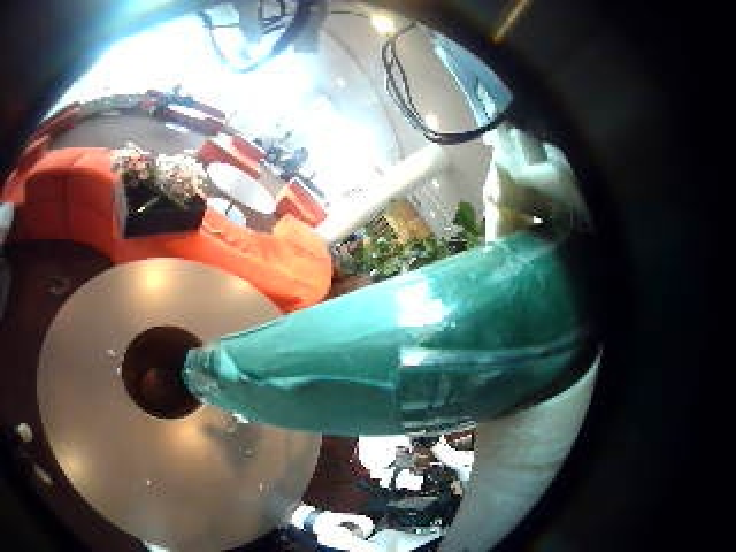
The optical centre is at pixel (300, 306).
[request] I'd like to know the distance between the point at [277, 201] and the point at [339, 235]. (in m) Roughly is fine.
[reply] 1.3 m
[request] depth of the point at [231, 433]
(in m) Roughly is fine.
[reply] 0.4 m
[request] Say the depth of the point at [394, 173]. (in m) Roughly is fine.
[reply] 2.1 m
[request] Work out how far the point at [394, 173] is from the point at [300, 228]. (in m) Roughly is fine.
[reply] 1.9 m
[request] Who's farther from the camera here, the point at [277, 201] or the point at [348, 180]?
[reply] The point at [348, 180]
